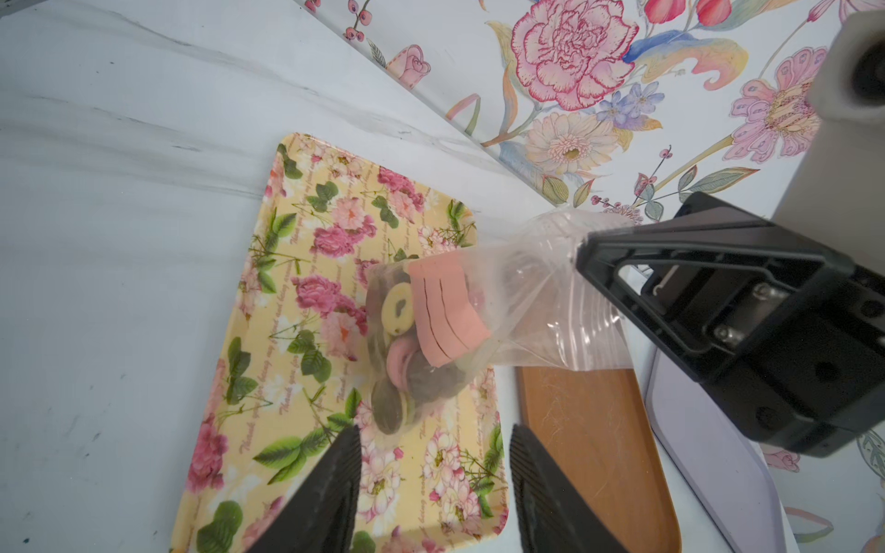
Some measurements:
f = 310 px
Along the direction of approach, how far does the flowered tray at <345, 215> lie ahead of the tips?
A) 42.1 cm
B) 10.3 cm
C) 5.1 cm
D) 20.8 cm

D

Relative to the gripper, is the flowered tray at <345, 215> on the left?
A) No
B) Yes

B

